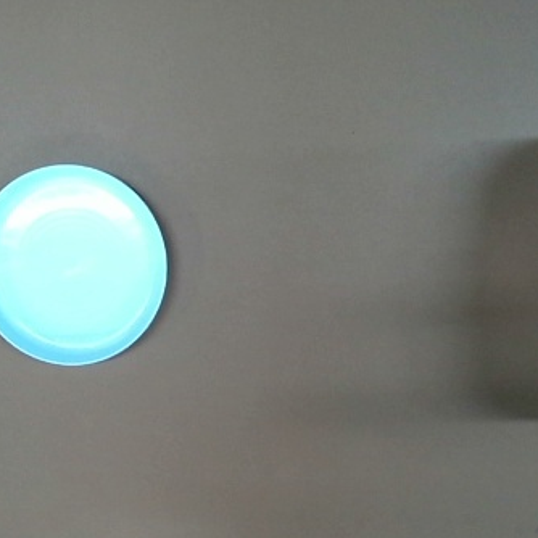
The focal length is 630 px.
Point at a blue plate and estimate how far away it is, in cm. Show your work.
Location: (68, 260)
Edges: (69, 165), (69, 364)
Span in the image = 364 - 165 = 199 px
Actual span: about 18.7 cm
Distance from the camera = focal length * actual span / span in the image = 630 * 18.7 / 199 = 59.2 cm
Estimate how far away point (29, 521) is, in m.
0.65
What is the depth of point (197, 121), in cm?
56.7
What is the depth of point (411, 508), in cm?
61.8
